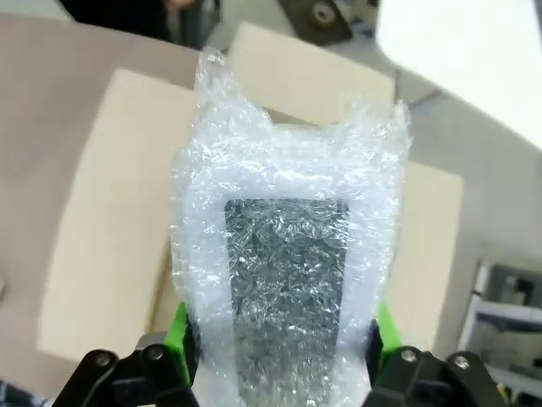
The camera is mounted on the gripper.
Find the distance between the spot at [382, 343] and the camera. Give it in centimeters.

10.7 centimeters

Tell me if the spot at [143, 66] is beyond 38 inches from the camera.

No

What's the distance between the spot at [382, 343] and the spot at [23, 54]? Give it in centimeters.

64.7 centimeters

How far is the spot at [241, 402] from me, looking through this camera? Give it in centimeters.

13.1 centimeters

